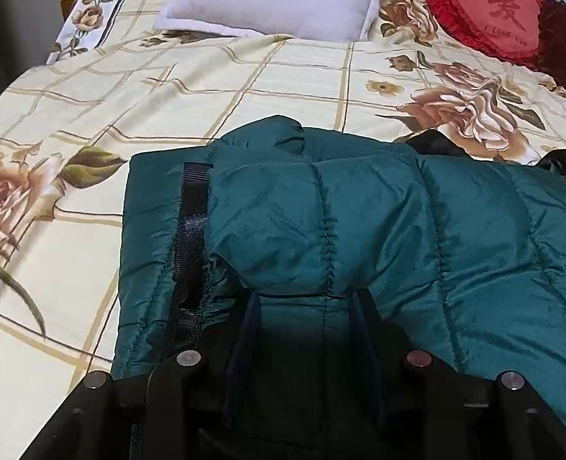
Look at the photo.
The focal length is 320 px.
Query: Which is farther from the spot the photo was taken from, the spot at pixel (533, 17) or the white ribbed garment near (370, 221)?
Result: can't see any white ribbed garment
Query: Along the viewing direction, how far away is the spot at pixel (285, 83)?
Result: 33.2 cm
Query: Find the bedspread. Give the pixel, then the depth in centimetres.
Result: (202, 102), 30.2 cm
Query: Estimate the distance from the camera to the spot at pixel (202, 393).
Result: 6.9 cm
